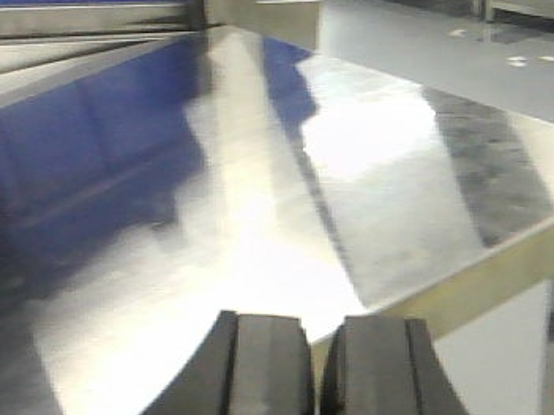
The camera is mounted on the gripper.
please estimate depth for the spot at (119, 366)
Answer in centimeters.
That's 32.5 centimeters.
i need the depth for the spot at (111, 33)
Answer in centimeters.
It's 83.8 centimeters away.
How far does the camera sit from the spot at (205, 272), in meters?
0.394 meters or so.
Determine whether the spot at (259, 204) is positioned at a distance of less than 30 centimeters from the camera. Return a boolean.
false
